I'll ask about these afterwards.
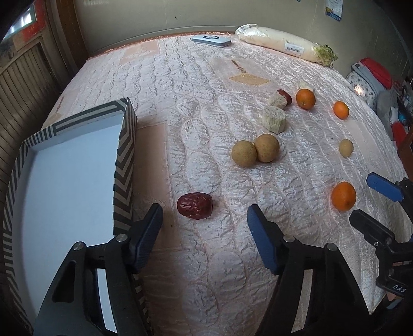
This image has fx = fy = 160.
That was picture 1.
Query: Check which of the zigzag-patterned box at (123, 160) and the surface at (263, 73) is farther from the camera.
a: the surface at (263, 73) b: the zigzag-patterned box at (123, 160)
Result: a
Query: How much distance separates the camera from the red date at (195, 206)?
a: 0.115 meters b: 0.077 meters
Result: a
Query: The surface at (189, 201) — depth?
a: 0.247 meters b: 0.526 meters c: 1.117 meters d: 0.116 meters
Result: d
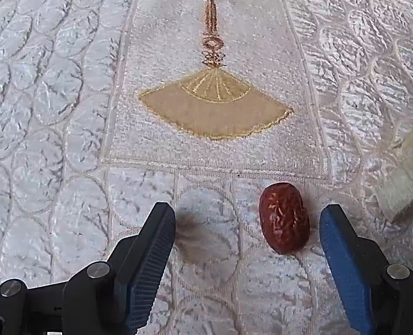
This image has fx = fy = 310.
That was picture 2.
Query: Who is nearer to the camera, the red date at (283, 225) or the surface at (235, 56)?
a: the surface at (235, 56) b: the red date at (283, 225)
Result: b
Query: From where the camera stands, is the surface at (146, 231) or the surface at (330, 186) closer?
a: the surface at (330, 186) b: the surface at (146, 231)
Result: b
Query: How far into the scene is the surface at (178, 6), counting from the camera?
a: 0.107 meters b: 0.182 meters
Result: b
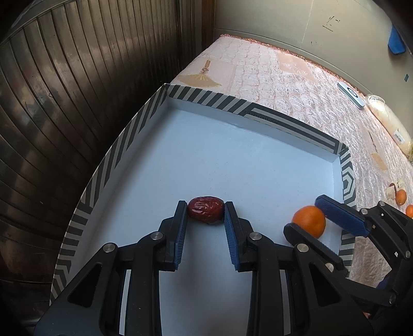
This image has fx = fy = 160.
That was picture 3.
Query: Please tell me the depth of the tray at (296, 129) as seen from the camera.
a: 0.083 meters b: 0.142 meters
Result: b
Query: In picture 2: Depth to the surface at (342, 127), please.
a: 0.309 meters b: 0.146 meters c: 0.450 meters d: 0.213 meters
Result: b
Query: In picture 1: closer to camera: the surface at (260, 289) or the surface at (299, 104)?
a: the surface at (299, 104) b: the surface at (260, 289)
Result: b
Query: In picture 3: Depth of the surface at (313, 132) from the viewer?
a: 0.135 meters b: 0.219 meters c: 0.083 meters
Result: a
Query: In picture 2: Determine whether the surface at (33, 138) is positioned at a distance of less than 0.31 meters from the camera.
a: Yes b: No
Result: a
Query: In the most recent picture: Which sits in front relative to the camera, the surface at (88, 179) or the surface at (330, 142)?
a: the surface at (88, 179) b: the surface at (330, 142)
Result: b
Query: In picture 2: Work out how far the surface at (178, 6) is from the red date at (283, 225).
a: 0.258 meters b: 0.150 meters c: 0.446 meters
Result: b
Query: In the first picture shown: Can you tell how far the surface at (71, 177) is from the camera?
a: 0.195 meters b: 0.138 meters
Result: b
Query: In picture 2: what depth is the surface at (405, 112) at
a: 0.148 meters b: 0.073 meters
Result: a
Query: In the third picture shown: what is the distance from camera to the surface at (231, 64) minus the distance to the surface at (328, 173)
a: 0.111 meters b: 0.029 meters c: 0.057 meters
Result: a
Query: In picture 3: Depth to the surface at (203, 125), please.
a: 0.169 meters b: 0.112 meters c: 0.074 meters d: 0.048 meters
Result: a
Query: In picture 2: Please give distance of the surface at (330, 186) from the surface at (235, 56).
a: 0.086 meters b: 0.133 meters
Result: a
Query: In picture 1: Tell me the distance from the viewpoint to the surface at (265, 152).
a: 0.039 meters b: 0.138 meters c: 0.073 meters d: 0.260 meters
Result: b
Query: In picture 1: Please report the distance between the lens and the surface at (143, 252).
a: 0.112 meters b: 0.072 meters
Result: b
